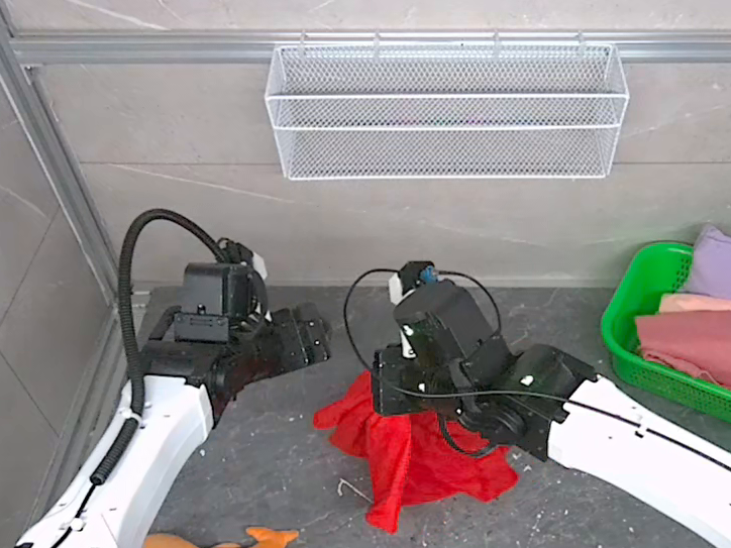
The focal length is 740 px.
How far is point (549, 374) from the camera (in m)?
0.581
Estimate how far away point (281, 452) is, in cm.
102.9
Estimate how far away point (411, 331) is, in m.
0.610
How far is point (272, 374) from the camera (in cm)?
78.9
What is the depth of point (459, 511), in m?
0.973
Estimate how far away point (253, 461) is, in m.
1.020
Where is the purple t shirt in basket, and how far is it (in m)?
(721, 265), 1.093 m
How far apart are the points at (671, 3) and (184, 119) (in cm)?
66.2
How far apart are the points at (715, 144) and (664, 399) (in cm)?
37.6
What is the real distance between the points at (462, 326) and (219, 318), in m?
0.227
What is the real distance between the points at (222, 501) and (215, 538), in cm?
4.9
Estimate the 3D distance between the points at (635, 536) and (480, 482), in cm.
21.1
